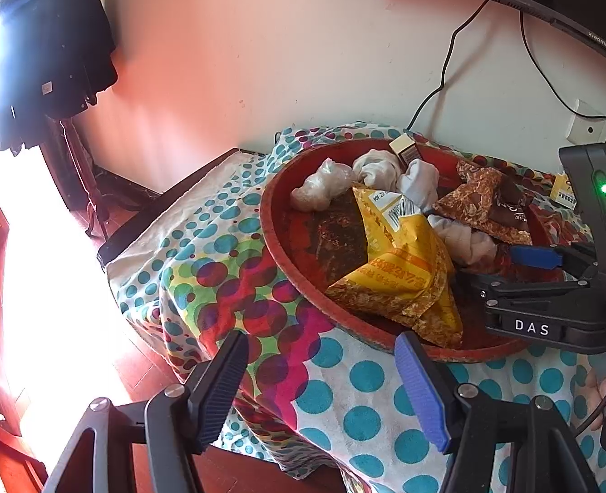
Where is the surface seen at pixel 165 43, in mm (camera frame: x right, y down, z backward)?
(-452, -651, -636)

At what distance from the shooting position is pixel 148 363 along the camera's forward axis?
0.742 meters

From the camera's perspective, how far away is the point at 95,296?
93.4 centimetres

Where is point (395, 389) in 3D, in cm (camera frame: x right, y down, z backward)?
(6.2, 9.7, -16.4)

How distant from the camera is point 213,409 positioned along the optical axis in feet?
0.234

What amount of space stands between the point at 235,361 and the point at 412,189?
24.7cm

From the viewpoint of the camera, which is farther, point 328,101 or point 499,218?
point 328,101

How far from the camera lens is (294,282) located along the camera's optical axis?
7.30 inches

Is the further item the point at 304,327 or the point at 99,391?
the point at 99,391

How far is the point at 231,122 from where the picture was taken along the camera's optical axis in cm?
72.1

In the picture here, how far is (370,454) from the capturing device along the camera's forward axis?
135 millimetres

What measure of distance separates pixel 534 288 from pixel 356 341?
130 mm

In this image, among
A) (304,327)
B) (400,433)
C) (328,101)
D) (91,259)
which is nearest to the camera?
(400,433)

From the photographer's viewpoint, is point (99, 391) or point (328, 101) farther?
point (99, 391)

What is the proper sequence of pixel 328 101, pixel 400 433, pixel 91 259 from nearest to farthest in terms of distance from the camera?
pixel 400 433 < pixel 328 101 < pixel 91 259

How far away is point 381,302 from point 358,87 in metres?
0.472

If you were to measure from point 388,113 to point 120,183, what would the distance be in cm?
159.6

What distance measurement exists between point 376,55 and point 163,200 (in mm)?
543

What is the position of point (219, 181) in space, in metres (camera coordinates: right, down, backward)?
(-0.198, -0.152, -0.626)

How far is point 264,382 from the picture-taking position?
172 millimetres

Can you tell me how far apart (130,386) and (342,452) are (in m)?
0.855

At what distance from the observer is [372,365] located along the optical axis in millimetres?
178

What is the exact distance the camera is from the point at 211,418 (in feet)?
0.225
